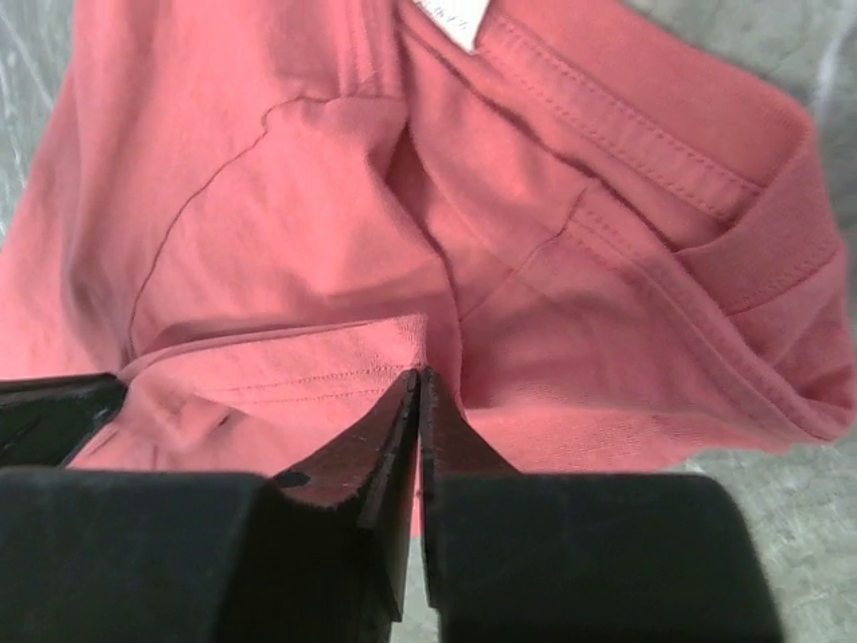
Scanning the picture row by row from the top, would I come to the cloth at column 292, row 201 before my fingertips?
Yes
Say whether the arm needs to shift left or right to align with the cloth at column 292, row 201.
Left
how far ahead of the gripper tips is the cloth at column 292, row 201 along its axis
58mm
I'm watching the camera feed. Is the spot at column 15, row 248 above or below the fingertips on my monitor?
Above
